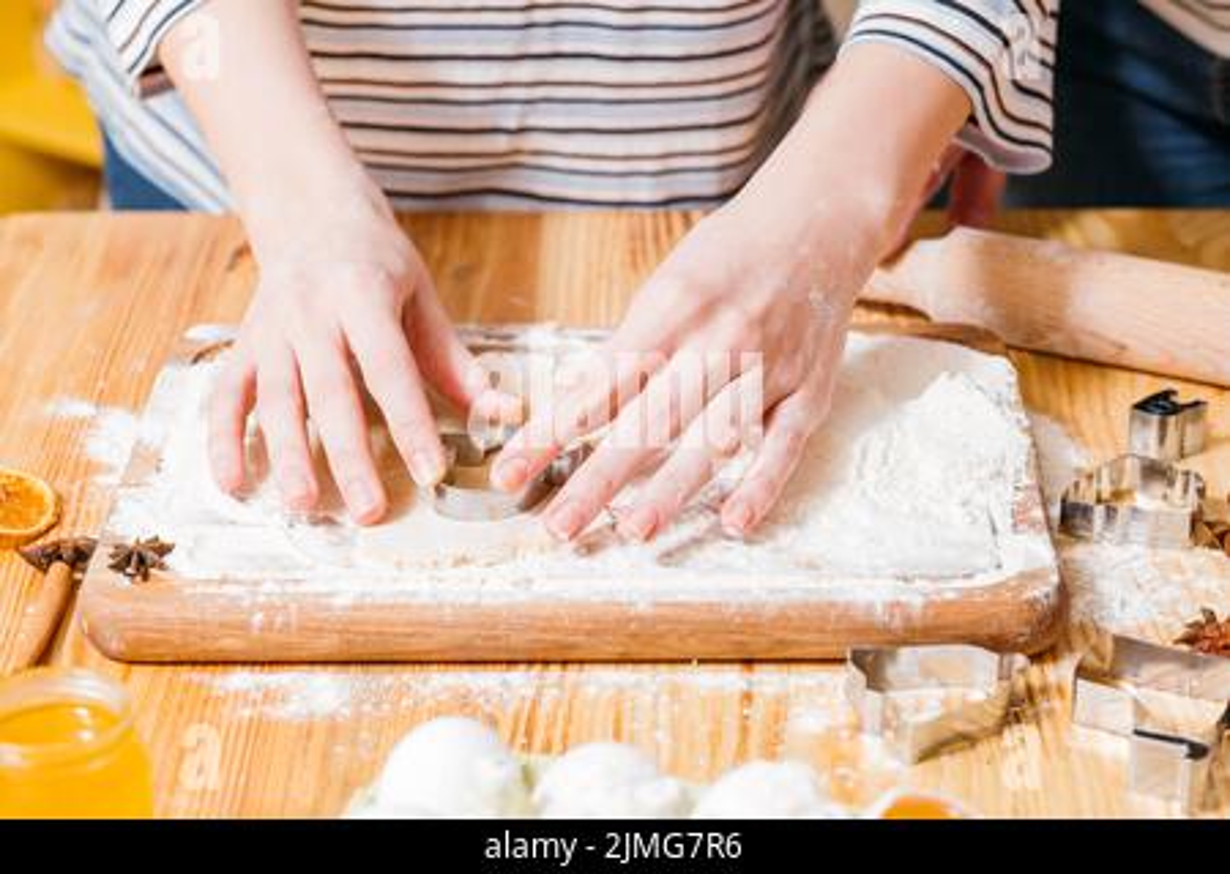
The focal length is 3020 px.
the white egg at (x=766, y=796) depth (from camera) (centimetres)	99.0
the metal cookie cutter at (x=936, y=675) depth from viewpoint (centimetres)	112.0
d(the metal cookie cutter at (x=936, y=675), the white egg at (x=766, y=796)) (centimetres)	15.0
